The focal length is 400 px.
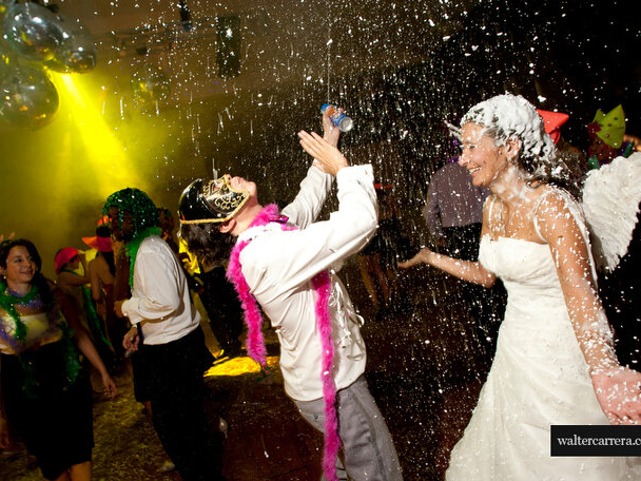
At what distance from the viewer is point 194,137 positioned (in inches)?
431

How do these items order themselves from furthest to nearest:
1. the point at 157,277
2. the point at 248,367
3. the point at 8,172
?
1. the point at 8,172
2. the point at 248,367
3. the point at 157,277

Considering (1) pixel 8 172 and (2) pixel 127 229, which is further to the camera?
(1) pixel 8 172

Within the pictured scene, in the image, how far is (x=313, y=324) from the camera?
1.86 metres

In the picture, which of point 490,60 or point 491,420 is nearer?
point 491,420

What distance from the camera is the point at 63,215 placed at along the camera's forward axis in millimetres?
11077

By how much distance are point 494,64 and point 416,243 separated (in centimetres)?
459

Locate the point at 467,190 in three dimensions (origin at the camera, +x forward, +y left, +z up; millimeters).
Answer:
(3758, -1344, 459)

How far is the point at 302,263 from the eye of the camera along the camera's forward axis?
5.48 ft

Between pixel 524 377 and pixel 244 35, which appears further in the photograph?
pixel 244 35

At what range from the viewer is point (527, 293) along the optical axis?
189 centimetres

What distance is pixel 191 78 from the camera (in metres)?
10.0

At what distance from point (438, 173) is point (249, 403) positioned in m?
3.09

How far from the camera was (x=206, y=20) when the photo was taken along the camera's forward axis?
8183mm

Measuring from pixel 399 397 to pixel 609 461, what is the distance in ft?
6.97

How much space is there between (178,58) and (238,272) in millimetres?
9026

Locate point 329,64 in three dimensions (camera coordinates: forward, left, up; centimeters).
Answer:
(1046, -22, 454)

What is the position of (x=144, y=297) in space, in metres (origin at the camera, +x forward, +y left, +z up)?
(2.75, 1.22, -0.40)

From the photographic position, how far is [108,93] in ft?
33.2

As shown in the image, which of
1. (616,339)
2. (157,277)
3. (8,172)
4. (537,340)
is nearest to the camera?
(537,340)

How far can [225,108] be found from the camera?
1092cm

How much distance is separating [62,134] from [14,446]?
30.7 ft

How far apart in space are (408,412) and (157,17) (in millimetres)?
8227
